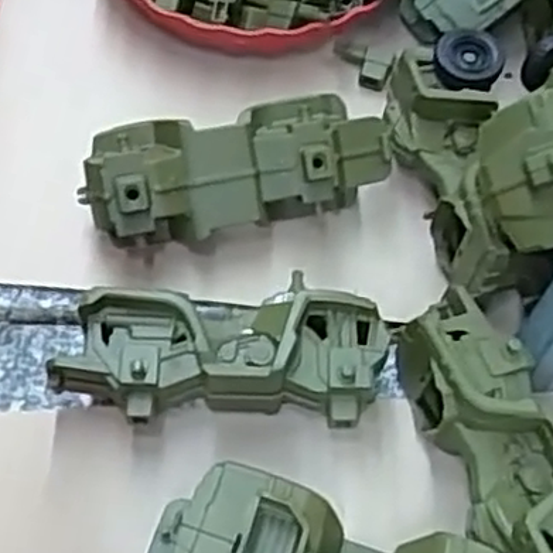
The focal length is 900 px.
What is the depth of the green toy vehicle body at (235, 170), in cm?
57.8
